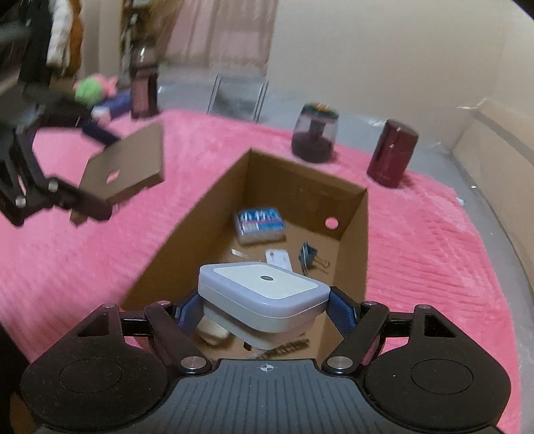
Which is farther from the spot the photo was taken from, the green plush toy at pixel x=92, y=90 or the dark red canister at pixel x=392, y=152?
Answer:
The green plush toy.
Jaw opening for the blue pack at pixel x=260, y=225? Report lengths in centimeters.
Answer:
8.5 centimeters.
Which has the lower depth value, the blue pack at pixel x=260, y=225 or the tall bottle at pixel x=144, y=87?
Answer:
The blue pack.
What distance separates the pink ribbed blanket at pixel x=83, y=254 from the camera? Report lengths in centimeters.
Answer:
35.4 centimeters.
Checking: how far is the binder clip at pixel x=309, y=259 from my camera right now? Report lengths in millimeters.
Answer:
395 millimeters.
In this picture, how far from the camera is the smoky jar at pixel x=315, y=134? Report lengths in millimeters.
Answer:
642 millimeters.
